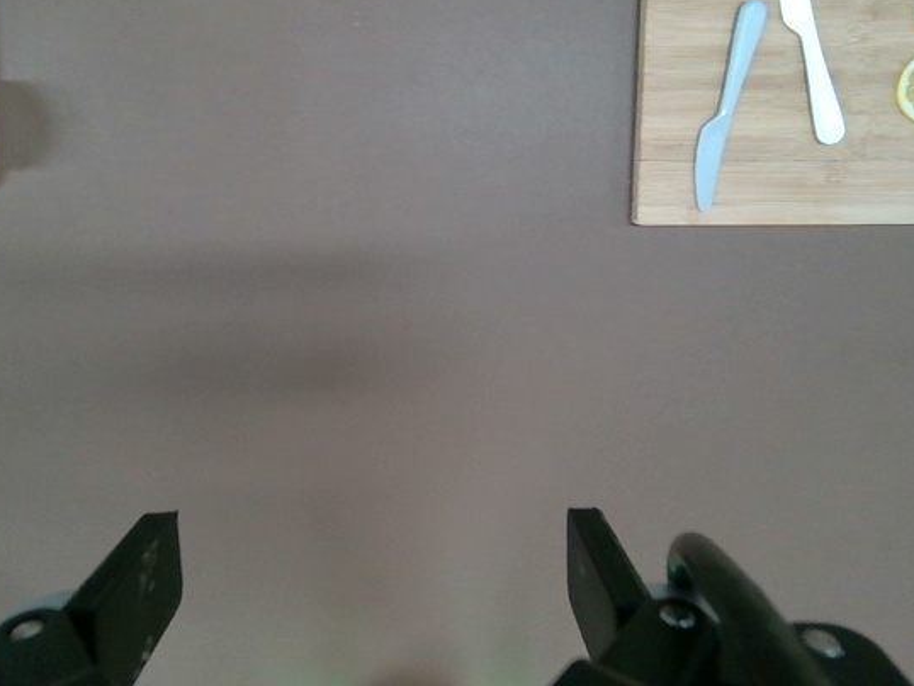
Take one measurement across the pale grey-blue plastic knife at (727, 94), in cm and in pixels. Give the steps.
Physical span ≈ 17.1 cm
Edges: (696, 202), (755, 0)
Apparent span = √((755 − 696)² + (202 − 0)²) = 210 px
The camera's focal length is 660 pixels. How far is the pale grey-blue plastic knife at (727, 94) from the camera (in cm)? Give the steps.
Distance = focal length × physical span / apparent span = 660 × 17.1 / 210 = 53.7 cm
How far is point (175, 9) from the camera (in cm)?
55.5
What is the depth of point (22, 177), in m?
0.58
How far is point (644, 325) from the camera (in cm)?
59.7
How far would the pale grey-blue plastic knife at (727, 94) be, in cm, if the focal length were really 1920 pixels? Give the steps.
Distance = focal length × physical span / apparent span = 1920 × 17.1 / 210 = 156.3 cm
